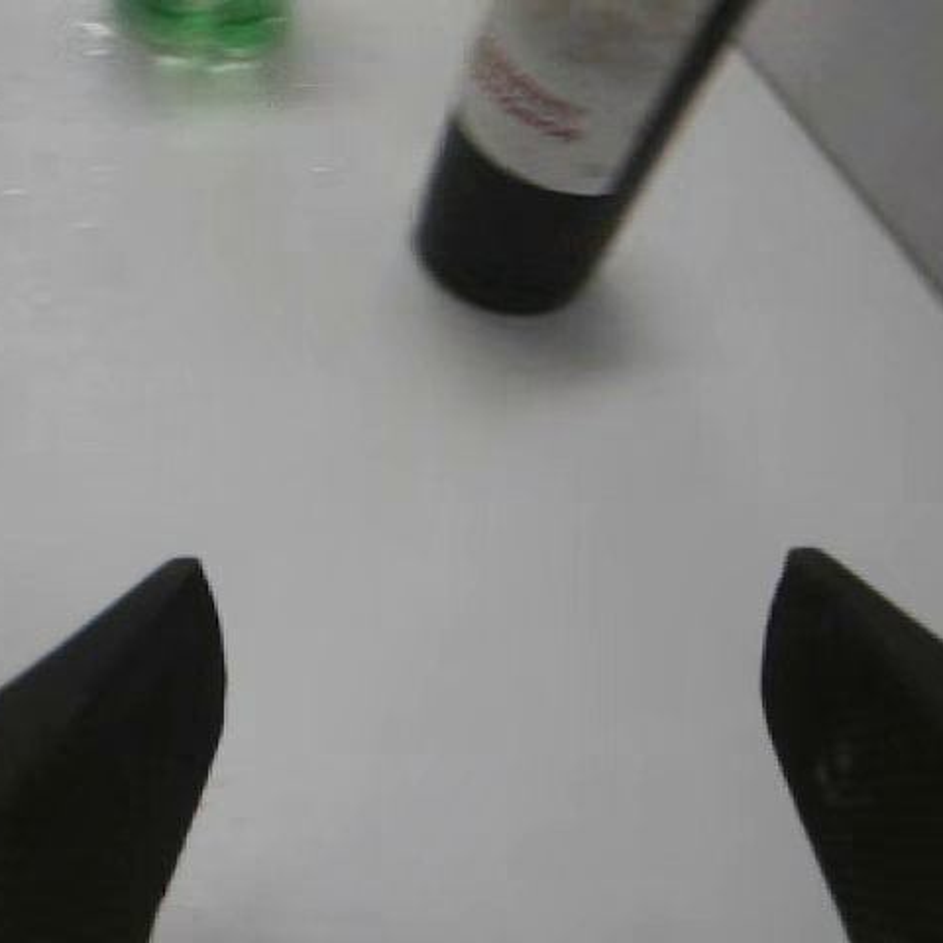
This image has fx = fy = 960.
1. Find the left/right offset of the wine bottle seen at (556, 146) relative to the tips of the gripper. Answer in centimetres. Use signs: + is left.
-1.7
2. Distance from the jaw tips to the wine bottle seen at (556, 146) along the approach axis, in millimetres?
157
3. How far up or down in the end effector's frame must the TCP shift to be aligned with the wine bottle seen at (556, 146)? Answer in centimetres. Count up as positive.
3.8
